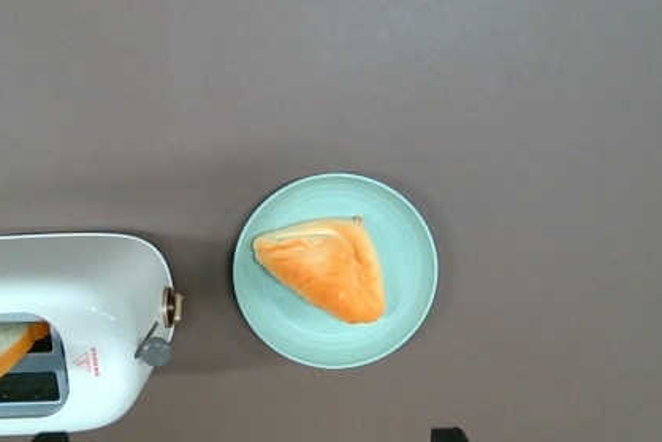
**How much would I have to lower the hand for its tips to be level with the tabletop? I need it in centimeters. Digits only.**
46.1

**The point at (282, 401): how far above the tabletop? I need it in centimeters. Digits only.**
0.0

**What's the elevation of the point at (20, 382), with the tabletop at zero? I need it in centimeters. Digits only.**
14.0

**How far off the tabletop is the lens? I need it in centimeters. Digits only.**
60.1

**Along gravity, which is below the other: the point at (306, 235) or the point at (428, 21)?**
point at (428, 21)

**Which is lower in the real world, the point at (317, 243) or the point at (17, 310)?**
point at (317, 243)

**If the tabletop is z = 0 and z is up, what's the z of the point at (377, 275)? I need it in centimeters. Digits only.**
2.1

